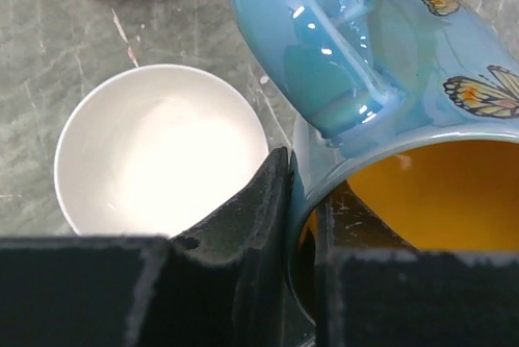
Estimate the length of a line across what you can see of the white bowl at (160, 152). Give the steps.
Physical size ≈ 11.4 cm
Edge pixels: (62, 211), (239, 93)
Apparent size = √((239 - 62)² + (211 - 93)²) = 213 px
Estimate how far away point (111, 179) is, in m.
0.266
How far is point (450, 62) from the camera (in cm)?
11.3
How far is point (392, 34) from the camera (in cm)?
12.6
